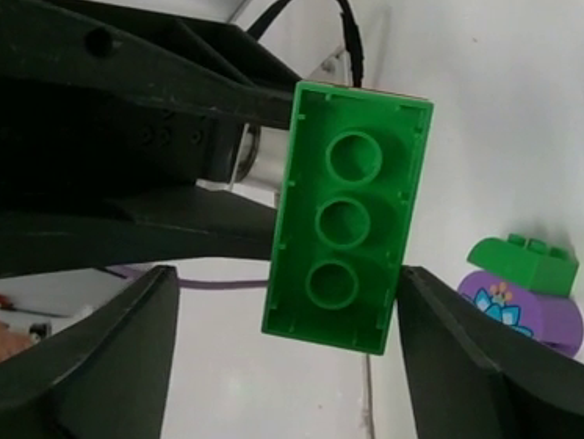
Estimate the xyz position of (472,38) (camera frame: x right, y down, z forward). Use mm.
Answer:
(126, -127, 423)

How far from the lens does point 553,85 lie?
0.355m

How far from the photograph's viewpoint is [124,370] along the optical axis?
0.329 feet

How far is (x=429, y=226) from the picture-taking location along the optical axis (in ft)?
1.406

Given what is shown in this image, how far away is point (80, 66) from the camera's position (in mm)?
165

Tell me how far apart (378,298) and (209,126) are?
114 millimetres

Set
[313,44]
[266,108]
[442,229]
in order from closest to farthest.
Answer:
[266,108]
[442,229]
[313,44]

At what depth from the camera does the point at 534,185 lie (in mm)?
355

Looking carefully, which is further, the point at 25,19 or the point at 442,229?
the point at 442,229

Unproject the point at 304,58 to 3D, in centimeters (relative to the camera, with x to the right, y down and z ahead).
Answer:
(1.3, -16.5, 62.7)

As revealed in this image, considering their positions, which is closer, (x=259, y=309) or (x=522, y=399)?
(x=522, y=399)

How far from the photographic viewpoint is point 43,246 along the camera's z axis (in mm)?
179

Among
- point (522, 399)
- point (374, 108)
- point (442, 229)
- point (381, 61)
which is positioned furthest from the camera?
point (381, 61)

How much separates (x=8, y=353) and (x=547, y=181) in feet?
3.193

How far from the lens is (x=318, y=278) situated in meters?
0.149

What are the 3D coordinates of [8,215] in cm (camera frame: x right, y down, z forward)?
(-8.0, -0.1, 17.4)

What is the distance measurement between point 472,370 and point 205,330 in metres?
0.664

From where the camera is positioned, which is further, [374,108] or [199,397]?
[199,397]

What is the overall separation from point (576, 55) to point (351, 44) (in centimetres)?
19.8

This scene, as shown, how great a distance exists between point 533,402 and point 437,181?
0.372 m

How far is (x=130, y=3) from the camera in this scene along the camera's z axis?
2.882 ft

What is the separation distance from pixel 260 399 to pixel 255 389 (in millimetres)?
12

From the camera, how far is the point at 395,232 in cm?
14.4
